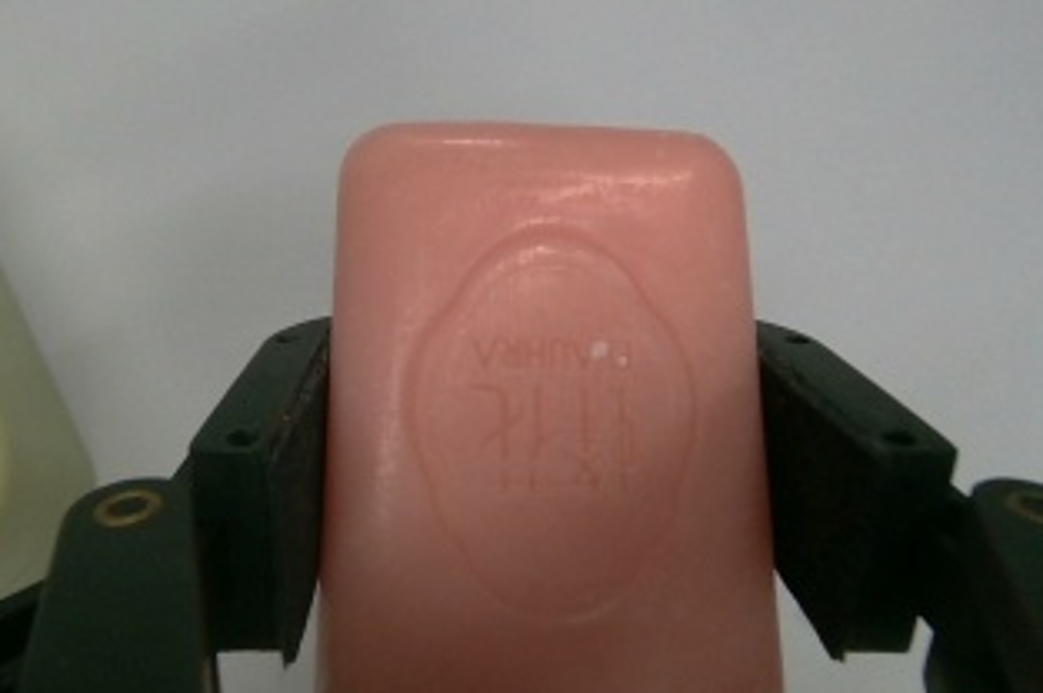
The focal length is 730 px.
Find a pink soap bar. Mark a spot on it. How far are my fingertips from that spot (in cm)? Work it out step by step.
Where the fingertips would meet: pixel (518, 378), depth: about 11.4 cm
Pink soap bar: pixel (548, 594), depth: about 6.9 cm
Forward = object depth - fingertip depth = 6.9 - 11.4 = -4.5 cm
Right of the fingertips: about -0.1 cm
Down from the fingertips: about 1.8 cm
Total distance = sqrt(forward^2 + right^2 + down^2) = sqrt((-4.5)^2 + (-0.1)^2 + 1.8^2) = 4.8 cm
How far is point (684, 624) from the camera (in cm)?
6.9
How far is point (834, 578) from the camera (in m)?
0.07
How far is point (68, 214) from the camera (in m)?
0.17
